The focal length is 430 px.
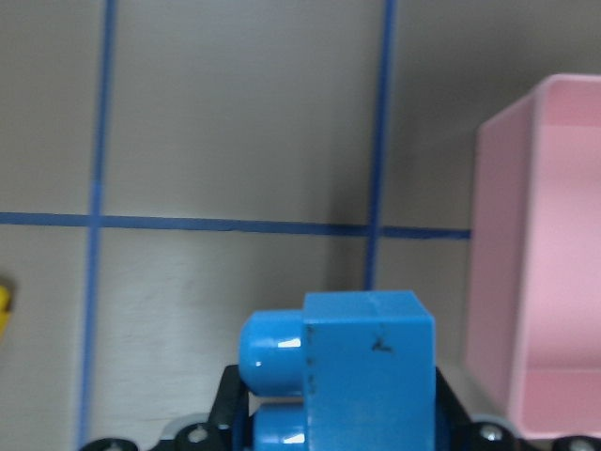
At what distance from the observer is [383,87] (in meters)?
0.373

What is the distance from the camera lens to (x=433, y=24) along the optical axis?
37.4cm

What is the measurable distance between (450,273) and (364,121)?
15.2 centimetres

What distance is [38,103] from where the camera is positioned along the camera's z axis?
0.352 metres

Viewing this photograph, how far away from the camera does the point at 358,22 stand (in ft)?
1.211

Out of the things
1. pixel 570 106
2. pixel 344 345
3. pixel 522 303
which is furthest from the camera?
pixel 570 106

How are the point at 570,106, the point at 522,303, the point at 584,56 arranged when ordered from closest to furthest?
the point at 522,303 < the point at 570,106 < the point at 584,56

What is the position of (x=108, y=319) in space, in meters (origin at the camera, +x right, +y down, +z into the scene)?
(-0.165, 0.080, 0.364)

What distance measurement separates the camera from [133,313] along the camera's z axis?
36.6 centimetres

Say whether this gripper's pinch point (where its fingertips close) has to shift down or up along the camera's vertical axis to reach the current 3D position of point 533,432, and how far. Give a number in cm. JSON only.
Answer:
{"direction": "down", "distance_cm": 9.0}

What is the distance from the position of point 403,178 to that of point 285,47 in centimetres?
14.9

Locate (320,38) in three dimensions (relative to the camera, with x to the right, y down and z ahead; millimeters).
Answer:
(14, -157, 367)

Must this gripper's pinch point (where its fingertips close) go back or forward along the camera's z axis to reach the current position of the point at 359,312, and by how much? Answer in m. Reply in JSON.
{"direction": "back", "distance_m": 0.027}

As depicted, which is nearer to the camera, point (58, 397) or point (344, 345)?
point (344, 345)

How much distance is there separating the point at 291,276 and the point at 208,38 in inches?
8.31

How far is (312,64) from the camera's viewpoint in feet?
1.207

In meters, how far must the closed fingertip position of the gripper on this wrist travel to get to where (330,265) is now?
0.217

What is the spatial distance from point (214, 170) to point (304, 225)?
0.292ft

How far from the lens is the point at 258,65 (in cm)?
36.4

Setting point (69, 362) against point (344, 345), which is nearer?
point (344, 345)

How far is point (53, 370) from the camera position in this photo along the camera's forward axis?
14.25 inches

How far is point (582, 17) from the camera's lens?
0.382 metres

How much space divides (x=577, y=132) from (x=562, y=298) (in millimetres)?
150

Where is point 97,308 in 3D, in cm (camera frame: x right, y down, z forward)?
(-17.3, 7.0, 36.3)

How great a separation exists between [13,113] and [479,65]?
15.46 inches

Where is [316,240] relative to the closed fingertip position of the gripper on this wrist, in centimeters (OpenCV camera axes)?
(-0.1, -4.5, 21.4)
